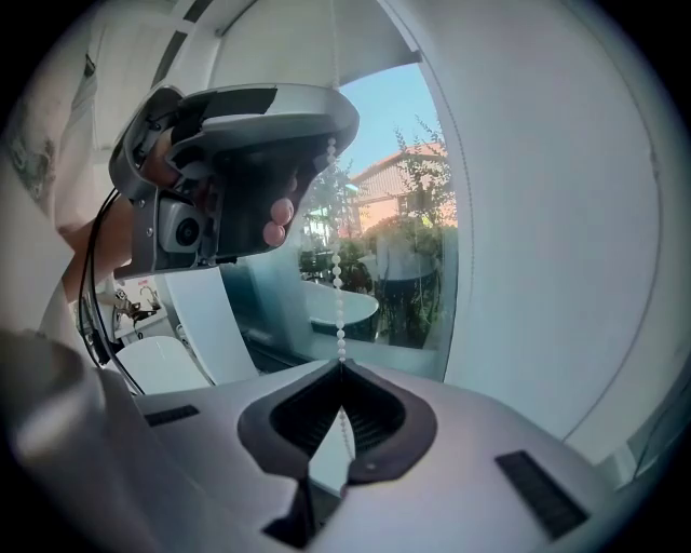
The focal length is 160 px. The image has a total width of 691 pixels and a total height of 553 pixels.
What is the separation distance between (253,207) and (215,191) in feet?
0.096

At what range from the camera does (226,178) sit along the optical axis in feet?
0.264

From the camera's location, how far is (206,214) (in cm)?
8.4

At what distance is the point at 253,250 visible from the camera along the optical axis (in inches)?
4.33

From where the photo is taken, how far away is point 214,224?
9.2cm

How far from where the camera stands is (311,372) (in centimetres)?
8.5

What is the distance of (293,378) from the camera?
77mm

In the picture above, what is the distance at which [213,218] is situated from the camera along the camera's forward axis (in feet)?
0.293

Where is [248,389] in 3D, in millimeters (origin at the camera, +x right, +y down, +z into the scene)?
(-47, 53, 62)

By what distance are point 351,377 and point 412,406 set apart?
0.042 metres

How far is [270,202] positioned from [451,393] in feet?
0.480

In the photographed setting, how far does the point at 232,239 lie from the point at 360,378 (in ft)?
0.410

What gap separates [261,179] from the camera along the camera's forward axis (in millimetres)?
86

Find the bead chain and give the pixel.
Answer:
(339, 294)

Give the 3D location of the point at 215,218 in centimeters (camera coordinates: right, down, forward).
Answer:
(-9.1, -4.1, 9.0)
